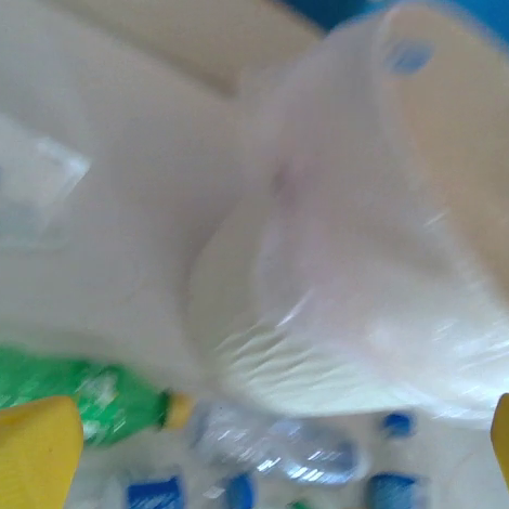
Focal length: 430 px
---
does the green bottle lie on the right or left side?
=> left
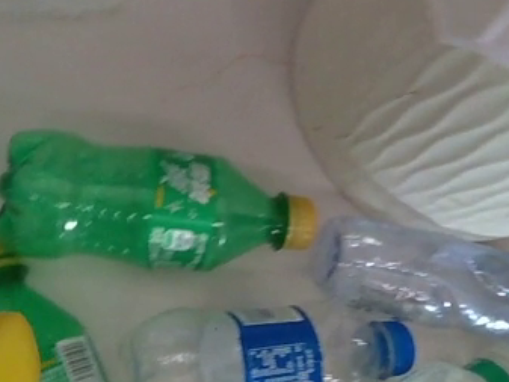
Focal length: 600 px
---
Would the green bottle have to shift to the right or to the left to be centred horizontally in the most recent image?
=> right
